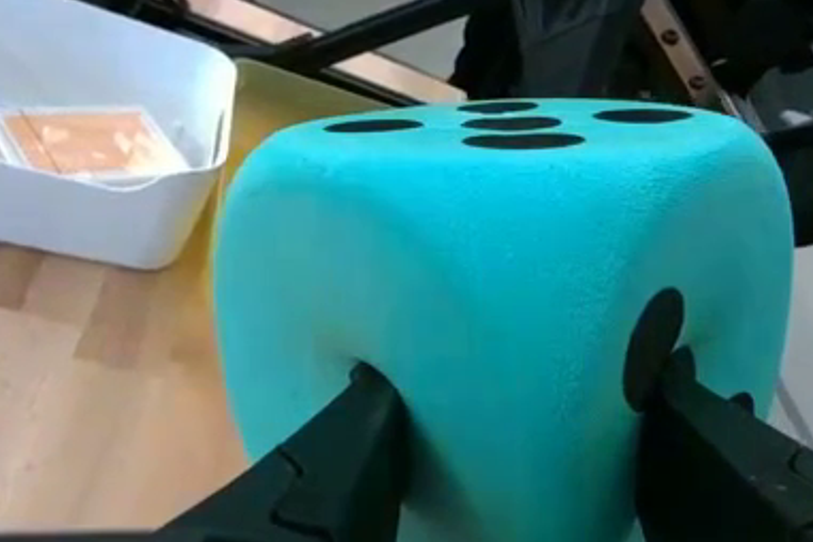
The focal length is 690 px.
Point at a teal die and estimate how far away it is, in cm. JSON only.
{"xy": [459, 240], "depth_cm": 8.1}
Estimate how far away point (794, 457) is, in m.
0.072
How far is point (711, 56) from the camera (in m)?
0.232
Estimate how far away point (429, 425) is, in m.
0.087
